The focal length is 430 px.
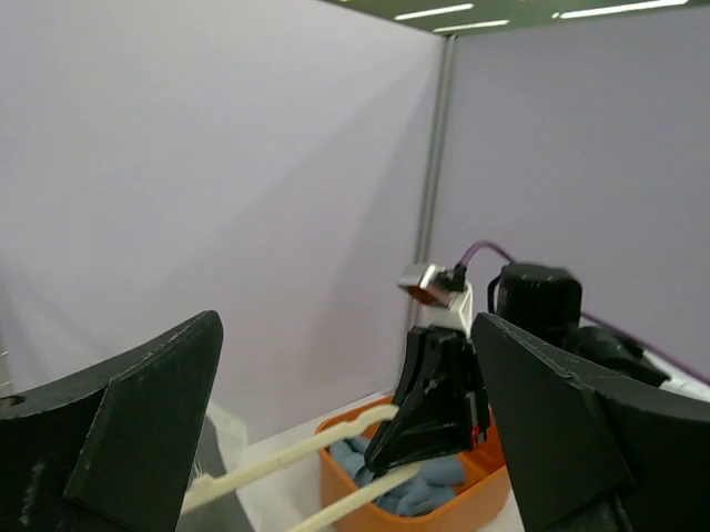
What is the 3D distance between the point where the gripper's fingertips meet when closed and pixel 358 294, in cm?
91.5

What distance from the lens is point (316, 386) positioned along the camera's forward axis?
1.068m

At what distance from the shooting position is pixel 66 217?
0.615 m

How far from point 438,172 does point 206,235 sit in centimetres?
59.5

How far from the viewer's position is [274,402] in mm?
995

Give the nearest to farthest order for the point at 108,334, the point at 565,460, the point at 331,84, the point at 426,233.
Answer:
1. the point at 565,460
2. the point at 108,334
3. the point at 331,84
4. the point at 426,233

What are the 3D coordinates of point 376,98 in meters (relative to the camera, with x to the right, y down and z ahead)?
(0.042, -0.363, 0.910)

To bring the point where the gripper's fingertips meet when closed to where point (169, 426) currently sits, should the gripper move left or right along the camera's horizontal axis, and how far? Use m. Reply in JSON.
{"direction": "left", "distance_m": 0.045}

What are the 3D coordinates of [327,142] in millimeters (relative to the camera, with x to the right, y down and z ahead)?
(-58, -256, 866)

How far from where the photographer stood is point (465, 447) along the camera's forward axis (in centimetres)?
35.3

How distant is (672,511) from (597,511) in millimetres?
18

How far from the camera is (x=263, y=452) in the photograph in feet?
3.178

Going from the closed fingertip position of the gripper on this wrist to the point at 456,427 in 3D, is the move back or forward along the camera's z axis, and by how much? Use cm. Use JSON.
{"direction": "forward", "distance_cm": 20.4}

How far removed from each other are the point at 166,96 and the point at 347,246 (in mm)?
481

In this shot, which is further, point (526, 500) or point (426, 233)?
point (426, 233)

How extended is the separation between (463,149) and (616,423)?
1017 mm

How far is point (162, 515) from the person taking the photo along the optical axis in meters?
0.103

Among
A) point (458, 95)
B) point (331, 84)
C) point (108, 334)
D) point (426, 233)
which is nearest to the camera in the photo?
point (108, 334)

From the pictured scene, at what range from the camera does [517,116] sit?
903mm

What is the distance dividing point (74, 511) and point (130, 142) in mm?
676

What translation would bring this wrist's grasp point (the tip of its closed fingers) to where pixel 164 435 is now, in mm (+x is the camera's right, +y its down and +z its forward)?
(-45, 21, -45)

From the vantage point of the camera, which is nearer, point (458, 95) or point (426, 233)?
point (458, 95)

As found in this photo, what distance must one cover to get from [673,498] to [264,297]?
85.6 centimetres

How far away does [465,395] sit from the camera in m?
0.350

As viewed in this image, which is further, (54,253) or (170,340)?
(54,253)

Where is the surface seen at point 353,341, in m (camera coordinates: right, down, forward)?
(-0.009, 0.184, 1.106)

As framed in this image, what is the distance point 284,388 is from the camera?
1.000m
